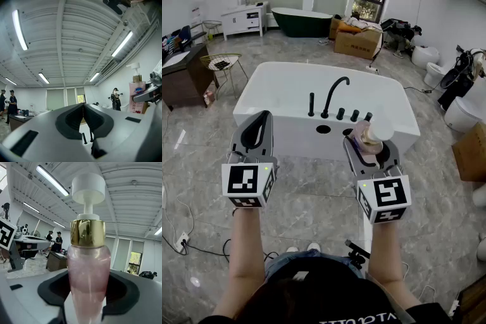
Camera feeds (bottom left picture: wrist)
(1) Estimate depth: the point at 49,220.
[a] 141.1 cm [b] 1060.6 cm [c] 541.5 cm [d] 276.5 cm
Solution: c
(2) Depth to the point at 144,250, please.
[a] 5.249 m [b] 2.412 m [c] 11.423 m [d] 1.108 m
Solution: b
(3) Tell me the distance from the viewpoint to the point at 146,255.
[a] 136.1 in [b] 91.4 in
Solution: b
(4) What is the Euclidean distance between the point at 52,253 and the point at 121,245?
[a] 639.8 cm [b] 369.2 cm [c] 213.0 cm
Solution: b
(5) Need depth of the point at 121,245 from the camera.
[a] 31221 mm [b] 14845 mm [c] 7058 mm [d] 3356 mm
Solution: d
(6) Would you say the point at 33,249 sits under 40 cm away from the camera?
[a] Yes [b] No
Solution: a
